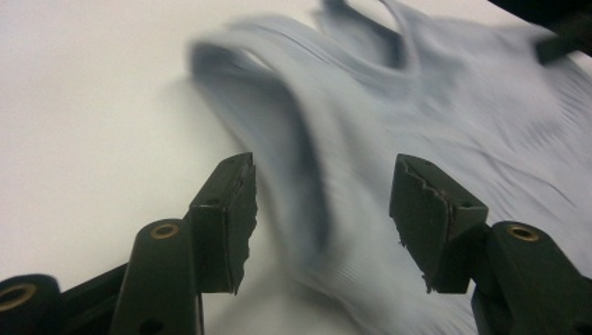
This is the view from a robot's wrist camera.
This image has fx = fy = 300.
Find the distance between point [16, 105] and the camera.
[A] 19.2 inches
[B] 12.1 inches
[C] 4.8 inches
[D] 7.7 inches

D

Please compare point [541, 134] and point [226, 226] and say which is nearer to the camera.
[A] point [226, 226]
[B] point [541, 134]

A

How far does point [214, 267] lie from the point of view of this shot?
[A] 4.8 inches
[B] 7.9 inches
[C] 13.0 inches
[D] 2.9 inches

D

Estimate the distance from the camera to point [536, 116].
[A] 19.3 inches
[B] 6.3 inches
[C] 11.1 inches

C

How much distance separates the camera from point [494, 108]?
[A] 7.7 inches
[B] 5.5 inches
[C] 3.9 inches
[D] 10.9 inches

D

Point [300, 176] is how far from the camera?
[A] 7.6 inches
[B] 4.3 inches
[C] 13.3 inches

A

What is the Euclidean distance between point [536, 116] and point [16, 105]?
[A] 11.0 inches
[B] 16.4 inches

B

